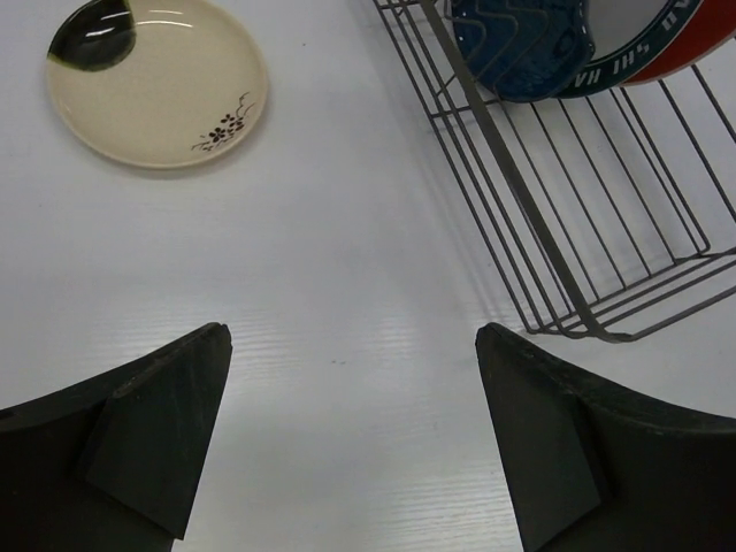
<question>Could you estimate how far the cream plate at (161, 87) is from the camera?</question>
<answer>About 33.5 cm.</answer>
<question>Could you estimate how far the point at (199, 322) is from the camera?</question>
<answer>About 30.6 cm.</answer>
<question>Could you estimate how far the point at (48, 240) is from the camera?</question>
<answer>About 29.6 cm.</answer>
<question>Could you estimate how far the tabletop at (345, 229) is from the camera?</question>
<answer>About 34.6 cm.</answer>
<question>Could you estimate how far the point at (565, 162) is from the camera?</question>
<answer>About 40.9 cm.</answer>
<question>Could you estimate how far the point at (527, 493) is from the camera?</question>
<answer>About 10.7 cm.</answer>
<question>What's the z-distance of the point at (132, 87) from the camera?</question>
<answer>Somewhere near 33.0 cm.</answer>
